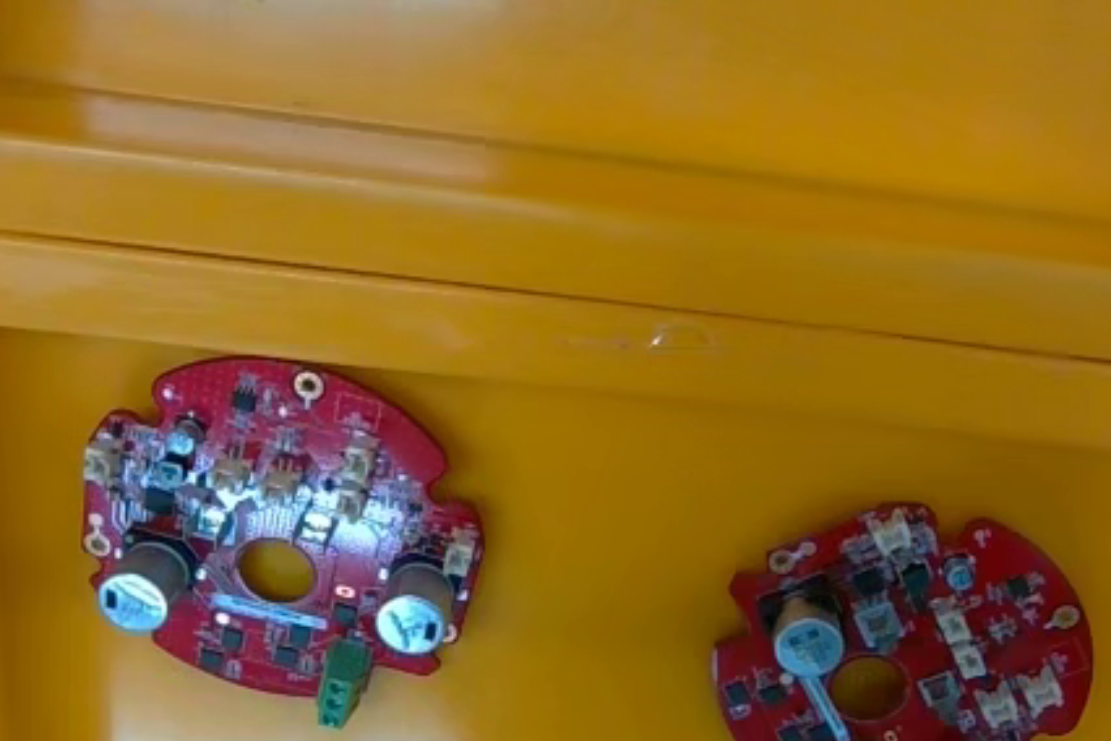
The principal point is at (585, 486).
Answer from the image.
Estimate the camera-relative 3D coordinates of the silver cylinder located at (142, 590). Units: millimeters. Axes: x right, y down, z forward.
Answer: (-99, 23, 228)
